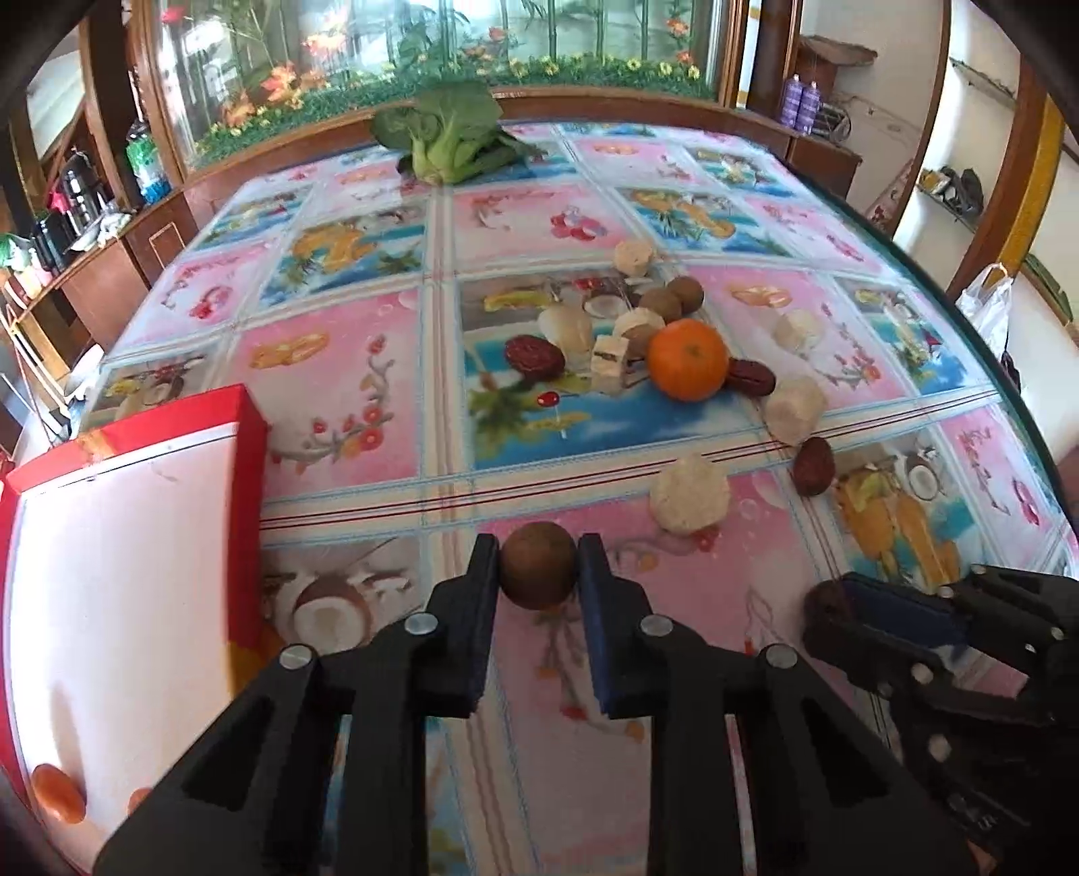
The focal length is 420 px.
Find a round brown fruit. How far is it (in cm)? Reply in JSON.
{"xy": [537, 558], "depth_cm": 10.6}
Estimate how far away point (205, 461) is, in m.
0.15
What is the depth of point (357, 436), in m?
0.17
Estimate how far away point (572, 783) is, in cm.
9.4
